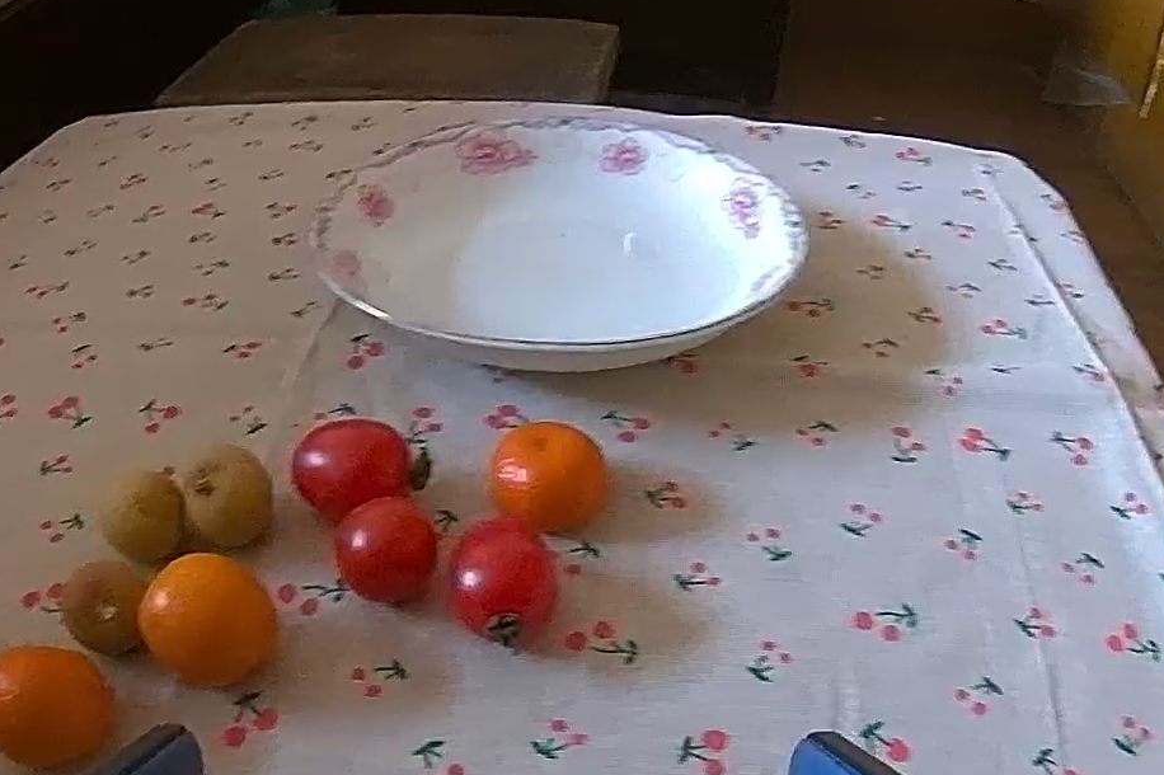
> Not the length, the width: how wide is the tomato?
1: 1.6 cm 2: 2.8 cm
2
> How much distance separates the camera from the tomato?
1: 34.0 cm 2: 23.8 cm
2
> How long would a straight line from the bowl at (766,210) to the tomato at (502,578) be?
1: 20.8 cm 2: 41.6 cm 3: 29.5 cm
1
